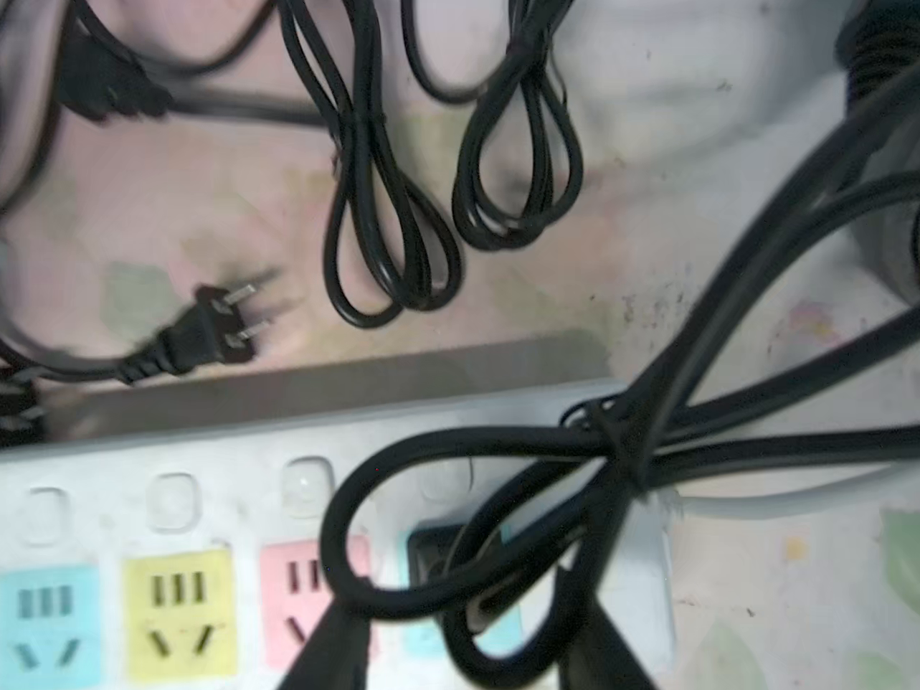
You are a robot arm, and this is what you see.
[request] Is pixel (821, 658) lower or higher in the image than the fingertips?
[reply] Pixel (821, 658) is lower in the image.
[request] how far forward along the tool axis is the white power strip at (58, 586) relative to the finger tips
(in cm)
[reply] Something like 3.3 cm.
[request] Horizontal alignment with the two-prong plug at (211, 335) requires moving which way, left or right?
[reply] From what I can see, left.
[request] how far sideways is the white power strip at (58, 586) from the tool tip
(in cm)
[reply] Around 12.0 cm left.
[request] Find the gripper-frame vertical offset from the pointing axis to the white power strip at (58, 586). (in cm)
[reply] Move the gripper 4.7 cm down.
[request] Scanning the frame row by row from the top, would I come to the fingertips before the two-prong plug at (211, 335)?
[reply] No.
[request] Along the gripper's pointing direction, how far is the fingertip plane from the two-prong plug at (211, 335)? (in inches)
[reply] Close to 3.1 in.
